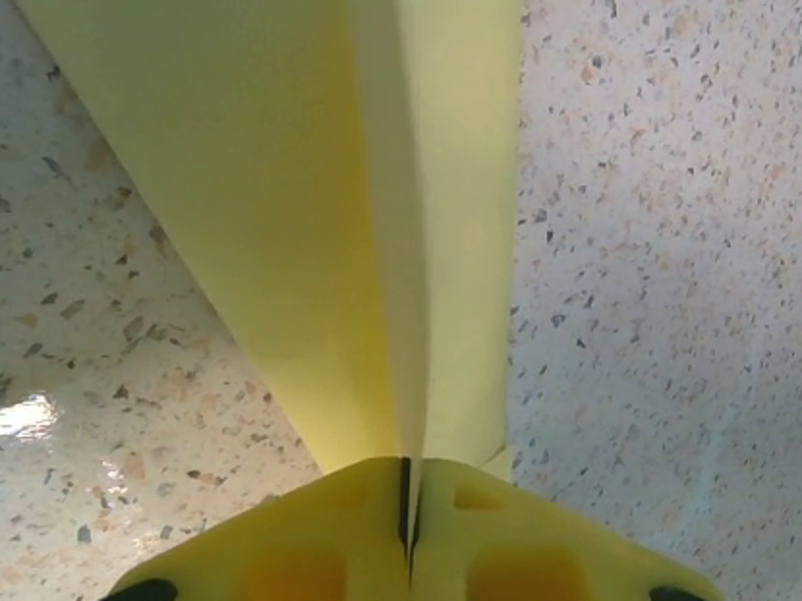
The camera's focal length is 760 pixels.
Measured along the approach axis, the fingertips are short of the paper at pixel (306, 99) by 3.9 centimetres.
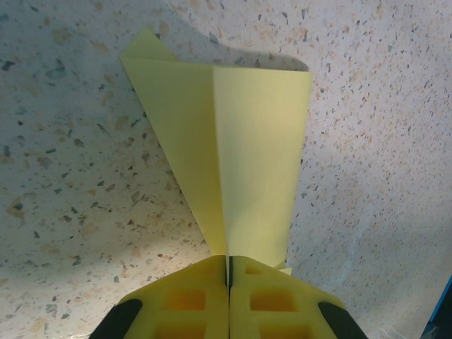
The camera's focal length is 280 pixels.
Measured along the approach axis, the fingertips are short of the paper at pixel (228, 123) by 3.3 centimetres.
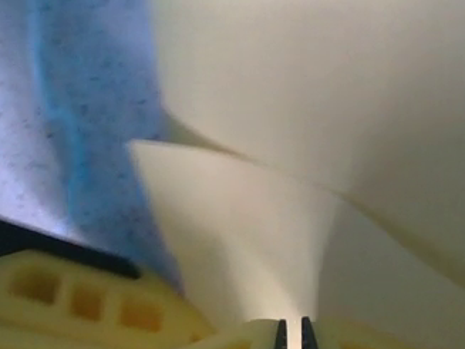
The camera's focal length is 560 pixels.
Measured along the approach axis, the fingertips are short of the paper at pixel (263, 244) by 1.6 centimetres.
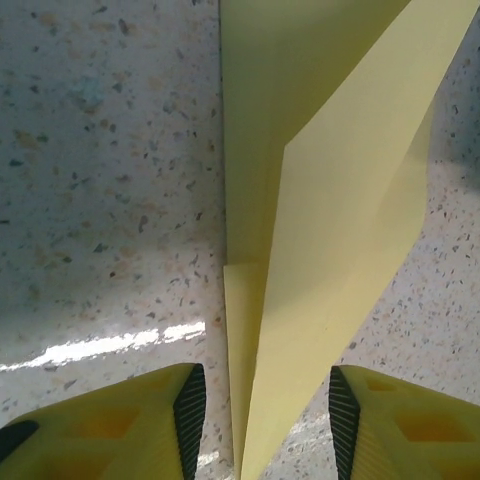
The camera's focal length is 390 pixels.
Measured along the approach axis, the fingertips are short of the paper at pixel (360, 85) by 4.1 centimetres.
